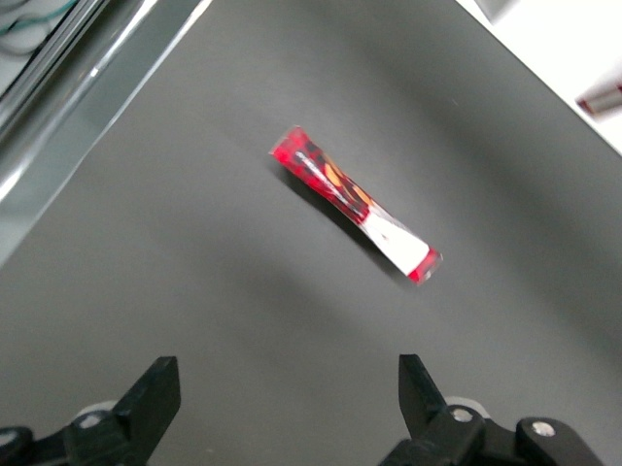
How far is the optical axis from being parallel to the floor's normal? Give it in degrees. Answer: 5
